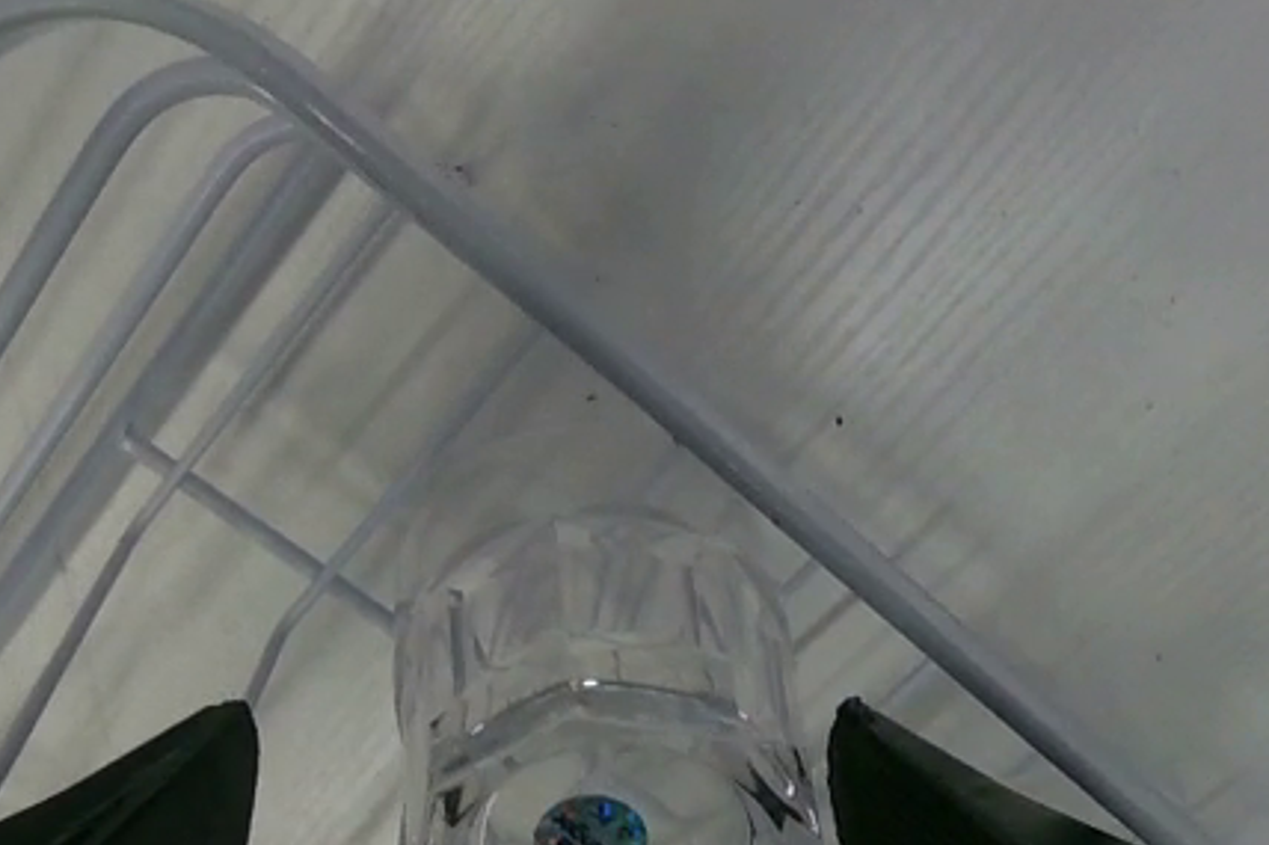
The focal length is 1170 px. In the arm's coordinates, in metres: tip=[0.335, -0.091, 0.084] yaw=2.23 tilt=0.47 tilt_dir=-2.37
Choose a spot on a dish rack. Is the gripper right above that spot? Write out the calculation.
Dish rack: pixel (306, 194)
Where the gripper would land: (534, 701)
Offset right in the picture ≈ -0.043 m
Offset up in the picture ≈ 0.055 m
Picture right, in the arm's axes = (cos(yaw), sin(yaw)) = (cos(2.23), sin(2.23)) = (-0.612, 0.790)
Picture up, in the arm's axes = (-sin(yaw), cos(yaw)) = (-0.790, -0.612)
Move = offset right × picture right + offset up × picture up = -0.043 × (-0.612, 0.790) + 0.055 × (-0.790, -0.612) = (-0.017, -0.068) m
Target = tip + move = (0.335, -0.091) + (-0.017, -0.068) = (0.318, -0.159) m
Distance to move = √((-0.017)² + (-0.068)²) = 0.070 m
Lined up (within 0.02 m)? 0.070 ≥ 0.02, so no
